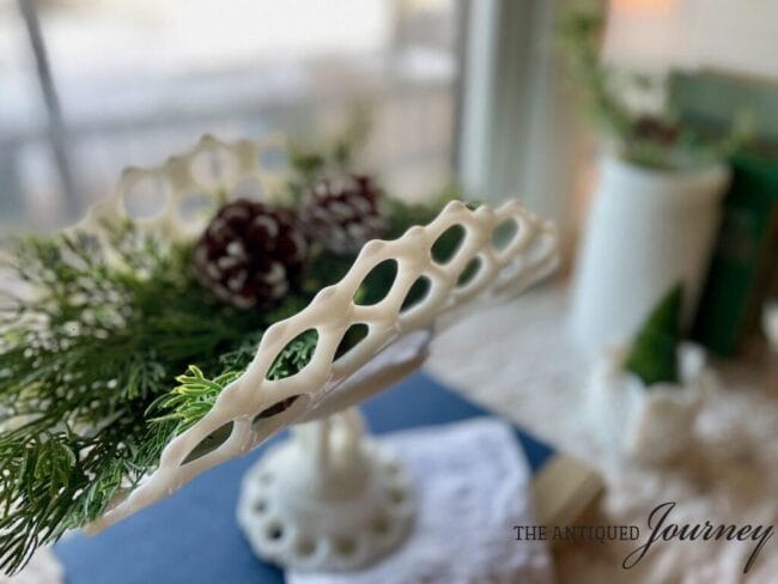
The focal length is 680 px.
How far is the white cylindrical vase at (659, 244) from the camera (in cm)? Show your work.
Edges: (635, 165), (588, 357)
True span: about 23.2 cm
Span in the image = sqrt((635 - 588)^2 + (357 - 165)^2) = 198 px
Distance from the camera = focal length * true span / span in the image = 680 * 23.2 / 198 = 79.7 cm
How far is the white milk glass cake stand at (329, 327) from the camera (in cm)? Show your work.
Edges: (86, 226), (554, 226)
True span: about 29.6 cm
Span in the image = 554 - 86 = 468 px
Distance from the camera = focal length * true span / span in the image = 680 * 29.6 / 468 = 43.0 cm
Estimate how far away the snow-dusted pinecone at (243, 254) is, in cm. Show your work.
Edges: (193, 254), (306, 254)
True span: about 6.7 cm
Span in the image = 306 - 193 = 113 px
Distance from the camera = focal length * true span / span in the image = 680 * 6.7 / 113 = 40.3 cm
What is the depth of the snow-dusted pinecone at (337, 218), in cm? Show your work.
Edges: (300, 214), (383, 214)
True span: about 5.4 cm
Span in the image = 383 - 300 = 83 px
Distance from the camera = focal length * true span / span in the image = 680 * 5.4 / 83 = 44.2 cm
